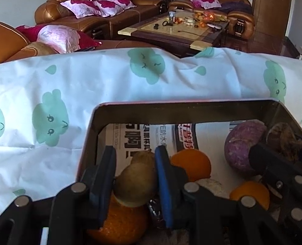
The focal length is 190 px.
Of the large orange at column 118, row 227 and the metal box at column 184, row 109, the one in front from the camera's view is the large orange.
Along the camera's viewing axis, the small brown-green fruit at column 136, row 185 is four inches out.
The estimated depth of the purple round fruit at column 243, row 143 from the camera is six inches.
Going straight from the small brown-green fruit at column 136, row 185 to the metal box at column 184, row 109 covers four inches.
